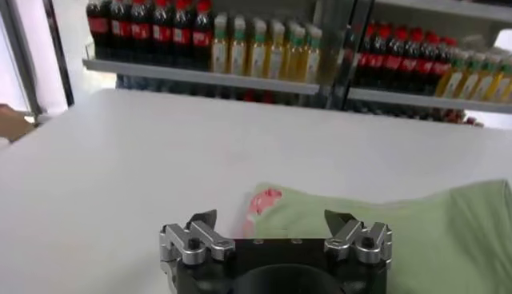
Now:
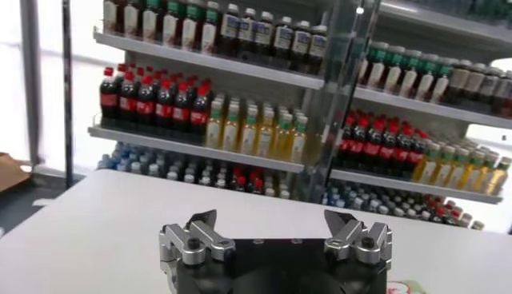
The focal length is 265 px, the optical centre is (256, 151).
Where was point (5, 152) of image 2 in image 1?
[4, 102]
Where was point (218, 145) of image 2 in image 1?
[226, 70]
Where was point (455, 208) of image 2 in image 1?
[476, 123]
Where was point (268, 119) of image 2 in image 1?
[278, 36]
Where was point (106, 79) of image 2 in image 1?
[92, 1]
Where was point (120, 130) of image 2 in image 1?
[117, 61]
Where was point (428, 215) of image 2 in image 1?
hidden
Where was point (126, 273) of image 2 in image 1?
[152, 174]
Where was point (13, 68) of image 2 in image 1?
out of view
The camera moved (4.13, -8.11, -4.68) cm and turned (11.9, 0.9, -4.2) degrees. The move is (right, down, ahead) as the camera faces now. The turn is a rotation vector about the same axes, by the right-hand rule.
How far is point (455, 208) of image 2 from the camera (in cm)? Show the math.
Same point in image 1: (476, 123)
Lens distortion: small
Without the rotation = (476, 123) rotated by (-11.9, -0.9, 4.2) degrees = (470, 194)
Shift in x = 470 - 455 = 15 px
Pixels from centre = 470 - 256 = 214 px
Depth = (focal length × move right - pixels from centre × move ahead) / shift = (265 × 4.13 - 214 × (-4.68)) / 15 = (1094.45 - (-1001.52)) / 15 = 2095.97 / 15 = 139.7 cm
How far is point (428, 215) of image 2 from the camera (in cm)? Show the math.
Same point in image 1: hidden, so can't triangulate
Depth ≈ 125.6 cm
